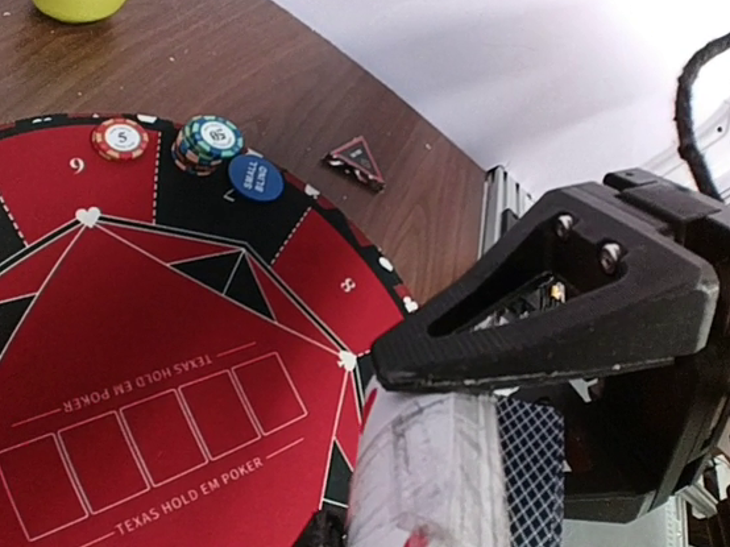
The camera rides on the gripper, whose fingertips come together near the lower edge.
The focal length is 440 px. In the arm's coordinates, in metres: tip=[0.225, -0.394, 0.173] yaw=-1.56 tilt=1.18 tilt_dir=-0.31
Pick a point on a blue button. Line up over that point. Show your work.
Blue button: at (254, 177)
Going straight down, the gripper lands at: (212, 544)
Error right in the image: about -0.028 m (measured parallel to the ground, though from here the point appears right of the landing spot)
Error up in the image: about 0.260 m
Image right, in the arm's axes = (cos(yaw), sin(yaw)) = (cos(-1.56), sin(-1.56)) = (0.011, -1.000)
Image up, in the arm's axes = (-sin(yaw), cos(yaw)) = (1.000, 0.011)
Move = error right * image right + error up * image up = -0.028 * (0.011, -1.000) + 0.260 * (1.000, 0.011) = (0.260, 0.031) m
Goal = tip + move = (0.225, -0.394) + (0.260, 0.031) = (0.485, -0.363) m
Length of the move = sqrt(0.260^2 + 0.031^2) = 0.262 m
Lined up before the move (within 0.02 m)? 0.262 >= 0.02, so no
